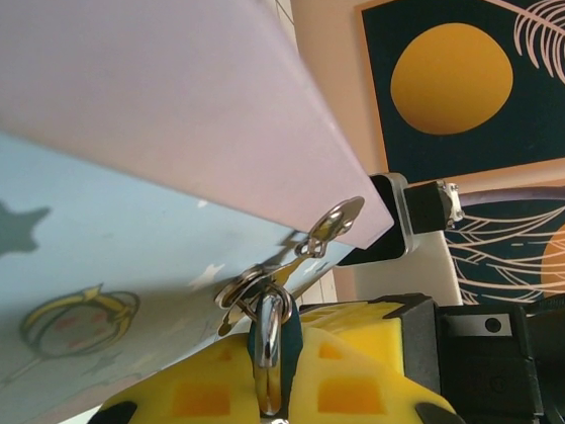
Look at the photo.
* **farthest of pixel (468,221) and the padlock near (289,337):** Pixel (468,221).
* **the padlock near (289,337) ↔ pixel (452,78) distance:** 670 mm.
* **depth reading for pixel (452,78):** 646 mm.
* **pixel (425,137) depth (from camera):** 662 mm.
